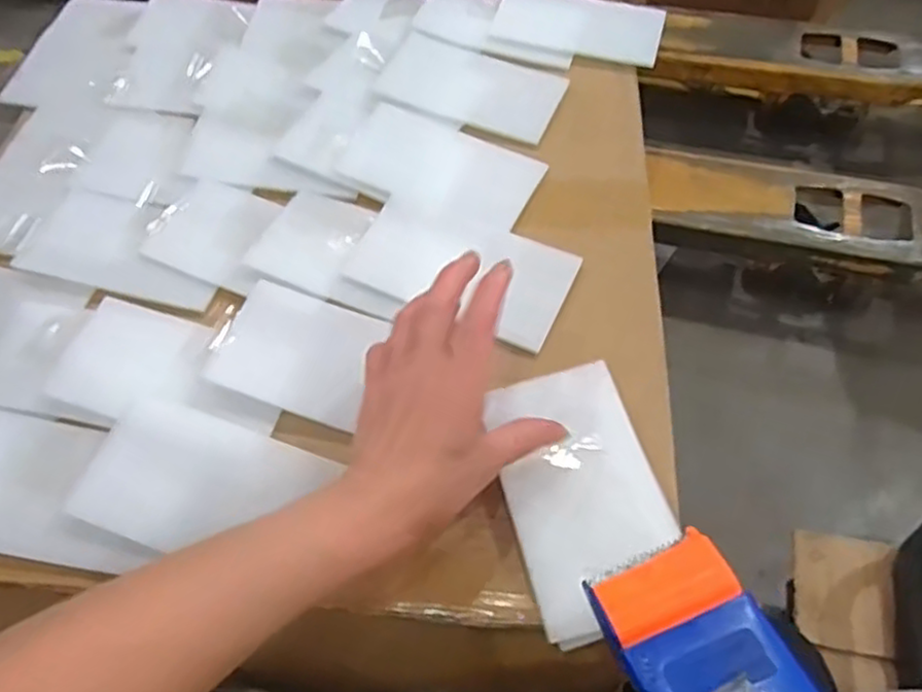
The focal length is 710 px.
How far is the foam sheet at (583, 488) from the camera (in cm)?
38.5
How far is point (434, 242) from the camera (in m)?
0.479
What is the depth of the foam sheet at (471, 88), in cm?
57.8
